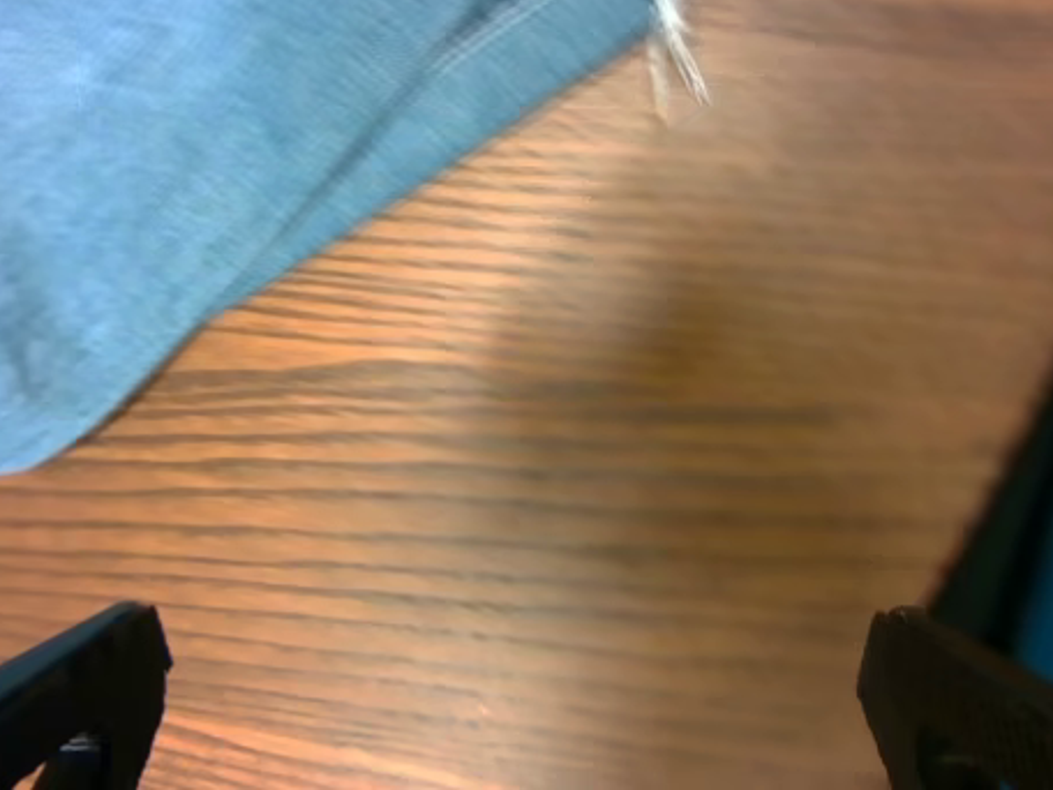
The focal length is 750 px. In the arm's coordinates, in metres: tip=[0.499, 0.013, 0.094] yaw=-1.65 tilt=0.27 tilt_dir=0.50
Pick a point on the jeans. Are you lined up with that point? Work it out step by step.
Jeans: at (130, 167)
Going straight down, the gripper lands at: (574, 433)
Offset right in the picture ≈ -0.120 m
Offset up in the picture ≈ 0.066 m
Picture right, in the arm's axes = (cos(yaw), sin(yaw)) = (cos(-1.65), sin(-1.65)) = (-0.079, -0.997)
Picture up, in the arm's axes = (-sin(yaw), cos(yaw)) = (0.997, -0.079)
Move = offset right × picture right + offset up × picture up = -0.120 × (-0.079, -0.997) + 0.066 × (0.997, -0.079) = (0.075, 0.114) m
Goal = tip + move = (0.499, 0.013) + (0.075, 0.114) = (0.574, 0.127) m
Length of the move = √(0.075² + 0.114²) = 0.136 m
Lined up (within 0.02 m)? 0.136 ≥ 0.02, so no
